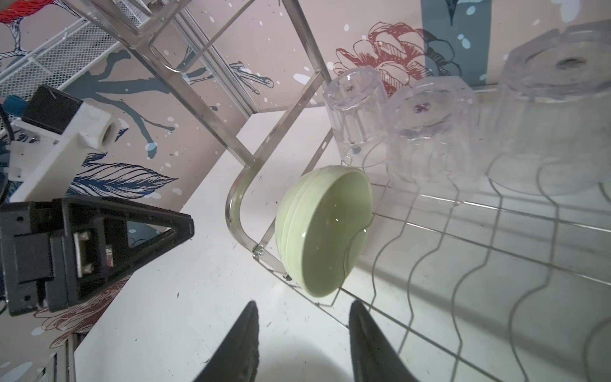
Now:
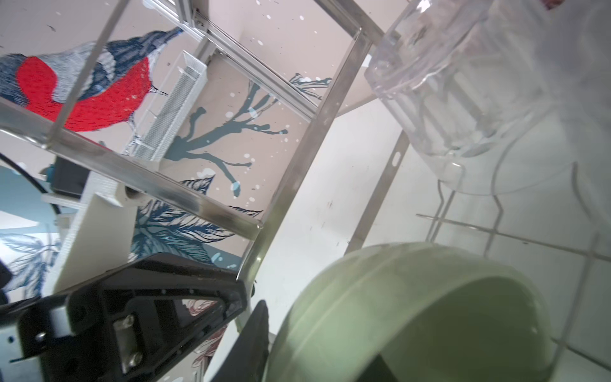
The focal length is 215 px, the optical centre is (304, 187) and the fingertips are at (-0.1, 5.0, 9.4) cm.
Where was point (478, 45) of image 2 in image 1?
[368, 102]
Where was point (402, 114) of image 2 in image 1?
[336, 119]
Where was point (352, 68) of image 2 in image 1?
[312, 90]
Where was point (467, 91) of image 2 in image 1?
[361, 118]
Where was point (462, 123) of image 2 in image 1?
[357, 132]
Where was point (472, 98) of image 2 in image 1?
[362, 122]
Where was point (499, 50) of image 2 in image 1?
[374, 107]
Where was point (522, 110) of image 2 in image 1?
[376, 133]
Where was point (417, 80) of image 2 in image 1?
[345, 107]
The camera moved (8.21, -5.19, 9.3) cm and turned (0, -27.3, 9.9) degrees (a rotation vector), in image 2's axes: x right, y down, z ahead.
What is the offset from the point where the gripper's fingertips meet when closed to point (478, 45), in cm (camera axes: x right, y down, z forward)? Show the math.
Match in image 1: (368, 102)
Lens distortion: small
With the camera's turn undone = (368, 102) rotated by (0, 27.3, -9.9) degrees = (486, 53)
Parallax in x = 486 - 478 = 8 px, too small to triangulate
Estimated depth ≈ 8.3 cm
Right of the camera ≈ 6.8 cm
Down from the camera ≈ -5.2 cm
From the fingertips = (right, down, depth) - fingertips = (6.8, -5.2, 8.3) - (-0.1, 5.0, 9.4) = (6.9, -10.2, -1.1) cm
Between the fingers? no
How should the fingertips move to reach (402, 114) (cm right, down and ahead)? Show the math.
Match in image 1: (336, 119)
Lens distortion: small
With the camera's turn undone = (336, 119) rotated by (0, 27.3, -9.9) degrees = (442, 90)
Parallax in x = 442 - 402 = 40 px
Pixels from centre = 442 - 304 = 138 px
Depth = (focal length * move right - pixels from centre * move ahead) / parallax = (215 * 8.21 - 138 * 9.3) / 40 = (1765.15 - 1283.4) / 40 = 481.75 / 40 = 12.0 cm
Right of the camera ≈ 5.4 cm
Down from the camera ≈ -3.8 cm
From the fingertips = (right, down, depth) - fingertips = (5.4, -3.8, 12.0) - (-0.1, 5.0, 9.4) = (5.5, -8.8, 2.6) cm
Between the fingers? no
